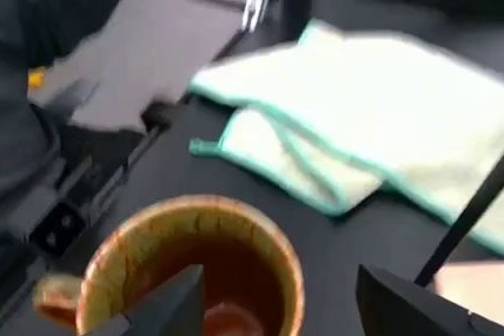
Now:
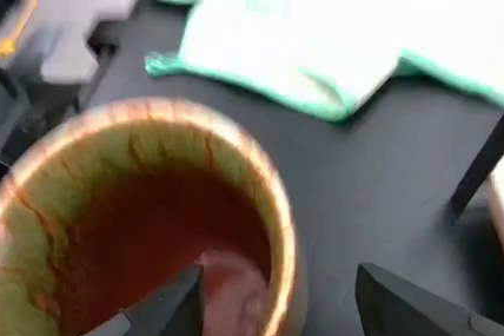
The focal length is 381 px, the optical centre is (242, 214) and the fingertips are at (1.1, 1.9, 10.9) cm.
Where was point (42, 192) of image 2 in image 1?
[132, 242]
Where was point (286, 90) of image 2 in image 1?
[298, 187]
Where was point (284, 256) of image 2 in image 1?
[296, 307]
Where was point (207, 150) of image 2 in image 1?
[250, 233]
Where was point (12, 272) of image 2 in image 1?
[104, 294]
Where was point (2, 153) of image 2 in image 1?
[67, 197]
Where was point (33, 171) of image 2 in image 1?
[130, 228]
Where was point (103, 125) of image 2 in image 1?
[183, 206]
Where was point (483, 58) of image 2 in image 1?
[441, 189]
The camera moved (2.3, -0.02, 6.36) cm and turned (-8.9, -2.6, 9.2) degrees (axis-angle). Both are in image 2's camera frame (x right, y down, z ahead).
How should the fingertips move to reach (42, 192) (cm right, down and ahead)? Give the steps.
Match in image 1: (132, 242)
Lens distortion: small
Corrected for the turn = (132, 242) rotated by (8.9, 2.6, -9.2) degrees = (152, 199)
Disparity in x = 152 − 42 = 110 px
Pixels from centre = 152 − 242 = -90 px
Depth = (focal length × move right − pixels from centre × move ahead) ÷ disparity = (381 × 2.3 − (-90) × 6.36) ÷ 110 = (876.3 − (-572.4)) ÷ 110 = 1448.7 ÷ 110 = 13.2 cm
Right of the camera = (x − centre x) × depth ÷ focal length = (42 − 242) × 13.2 ÷ 381 = -6.9 cm
Down from the camera = (y − centre y) × depth ÷ focal length = (192 − 214) × 13.2 ÷ 381 = -0.8 cm
Offset = (right, down, depth) − fingertips = (-6.9, -0.8, 13.2) − (1.1, 1.9, 10.9) = (-8.0, -2.7, 2.3) cm
Would closing now pinch that exact spot? no
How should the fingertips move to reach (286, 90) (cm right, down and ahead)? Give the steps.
Match in image 1: (298, 187)
Lens distortion: small
Corrected for the turn = (298, 187) rotated by (8.9, 2.6, -9.2) degrees = (307, 116)
Disparity in y = 116 − 90 = 26 px
Pixels from centre = 116 − 214 = -98 px
Depth = (focal length × move down − pixels from centre × move ahead) ÷ disparity = (381 × (-0.02) − (-98) × 6.36) ÷ 26 = (-7.62 − (-623.28)) ÷ 26 = 615.66 ÷ 26 = 23.7 cm
Right of the camera = (x − centre x) × depth ÷ focal length = (286 − 242) × 23.7 ÷ 381 = 2.7 cm
Down from the camera = (y − centre y) × depth ÷ focal length = (90 − 214) × 23.7 ÷ 381 = -7.7 cm
Offset = (right, down, depth) − fingertips = (2.7, -7.7, 23.7) − (1.1, 1.9, 10.9) = (1.6, -9.6, 12.8) cm
Would closing now pinch that exact spot? no
